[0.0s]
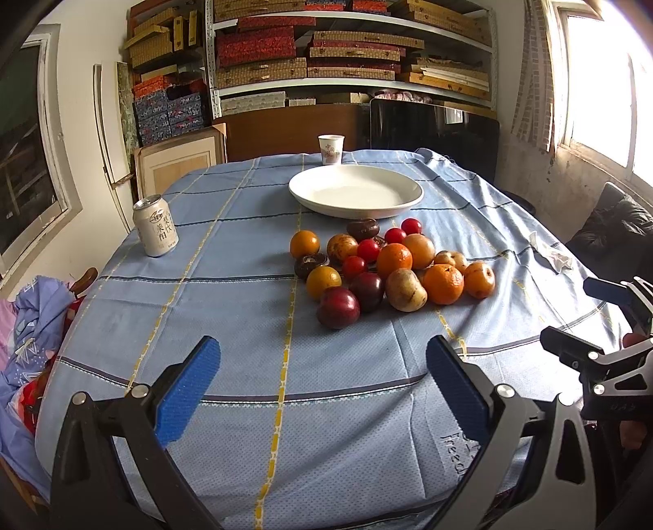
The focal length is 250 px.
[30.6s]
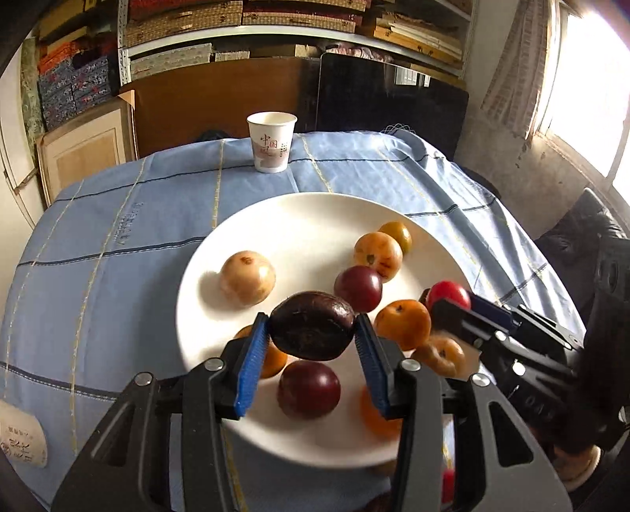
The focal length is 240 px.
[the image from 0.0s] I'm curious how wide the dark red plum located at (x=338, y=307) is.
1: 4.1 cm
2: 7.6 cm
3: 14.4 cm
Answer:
1
